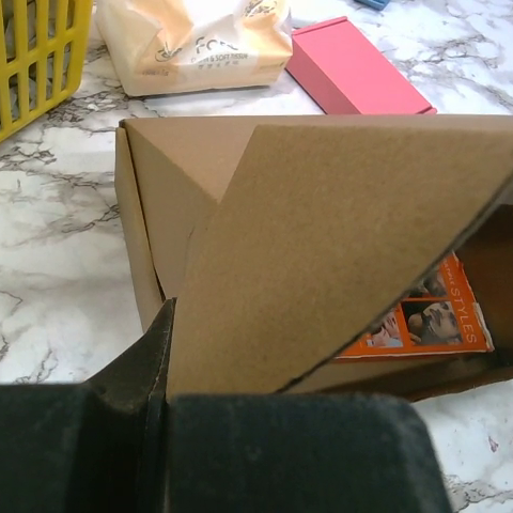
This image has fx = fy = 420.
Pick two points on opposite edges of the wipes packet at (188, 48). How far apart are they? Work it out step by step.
Physical span ≈ 14.2 cm
Edges: (108, 48), (291, 48)
Span in pixels = 291 − 108 = 183 px
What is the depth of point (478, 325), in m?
0.280
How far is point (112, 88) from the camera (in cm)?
32.8
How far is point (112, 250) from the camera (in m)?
0.271
